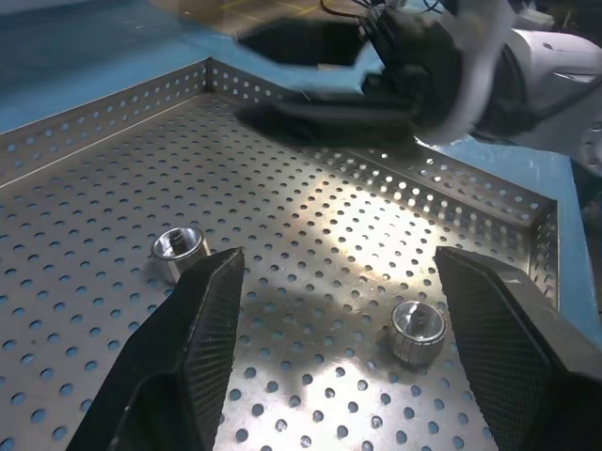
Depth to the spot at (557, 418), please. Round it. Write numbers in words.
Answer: Two inches
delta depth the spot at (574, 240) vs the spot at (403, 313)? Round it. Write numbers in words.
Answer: Four inches
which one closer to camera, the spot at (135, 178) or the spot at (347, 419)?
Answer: The spot at (347, 419)
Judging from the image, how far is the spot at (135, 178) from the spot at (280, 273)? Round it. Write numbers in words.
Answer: Six inches
